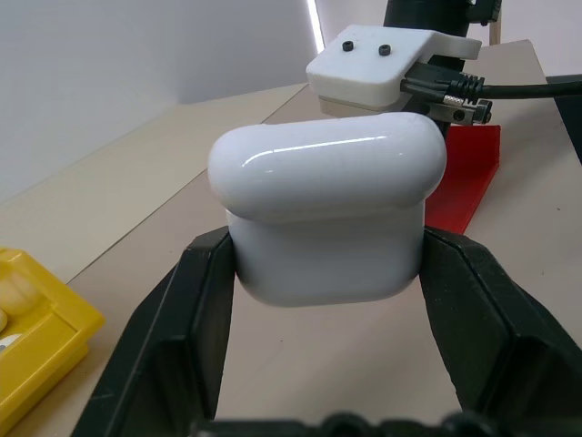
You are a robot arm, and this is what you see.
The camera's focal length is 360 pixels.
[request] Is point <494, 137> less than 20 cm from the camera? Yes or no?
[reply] No
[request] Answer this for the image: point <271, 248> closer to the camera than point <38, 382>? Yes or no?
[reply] Yes
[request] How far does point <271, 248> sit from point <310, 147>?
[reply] 2.7 cm
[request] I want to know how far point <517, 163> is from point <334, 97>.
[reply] 19.7 cm
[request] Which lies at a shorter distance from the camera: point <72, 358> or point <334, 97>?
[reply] Point <334, 97>
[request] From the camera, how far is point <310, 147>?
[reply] 7.4 cm
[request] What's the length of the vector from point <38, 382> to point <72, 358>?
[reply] 2.1 cm
